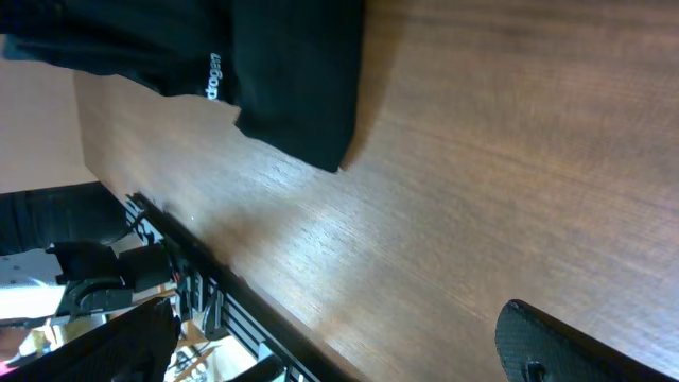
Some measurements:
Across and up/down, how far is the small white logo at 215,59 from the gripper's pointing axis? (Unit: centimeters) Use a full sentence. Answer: The in-plane displacement from the gripper axis to the small white logo at 215,59 amounts to 11.3 centimeters left and 4.9 centimeters up.
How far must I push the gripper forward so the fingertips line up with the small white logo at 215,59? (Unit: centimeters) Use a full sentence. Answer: Along the tool axis, the small white logo at 215,59 sits beyond the tool tip by 26.6 centimeters.
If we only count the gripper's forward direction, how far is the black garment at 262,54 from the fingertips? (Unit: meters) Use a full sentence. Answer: The remaining forward travel before the fingers are even with the black garment at 262,54 is 0.224 meters.
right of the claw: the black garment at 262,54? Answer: no
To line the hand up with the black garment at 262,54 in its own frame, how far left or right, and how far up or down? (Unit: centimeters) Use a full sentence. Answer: In the gripper frame, pointing the fingers straight at the black garment at 262,54 calls for a shift of 6.1 centimeters left and 5.6 centimeters up.
